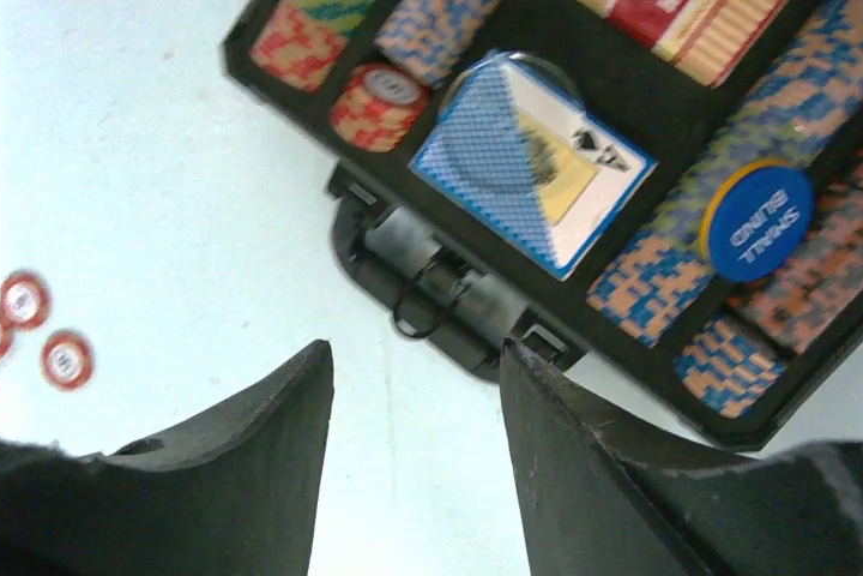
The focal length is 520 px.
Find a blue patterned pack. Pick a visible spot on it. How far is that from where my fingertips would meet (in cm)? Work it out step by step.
Where the fingertips would meet: pixel (415, 349), depth ≈ 14.9 cm
Blue patterned pack: pixel (520, 156), depth ≈ 23.1 cm
Ahead = object depth - fingertip depth = 23.1 - 14.9 = 8.2 cm
Right of the fingertips ≈ 4.7 cm
Down from the fingertips ≈ -7.7 cm
Straight-line distance = sqrt(ahead^2 + right^2 + down^2) = sqrt(8.2^2 + 4.7^2 + (-7.7)^2) = 12.2 cm
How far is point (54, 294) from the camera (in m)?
0.358
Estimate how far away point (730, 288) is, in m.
0.232
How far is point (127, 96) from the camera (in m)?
0.334
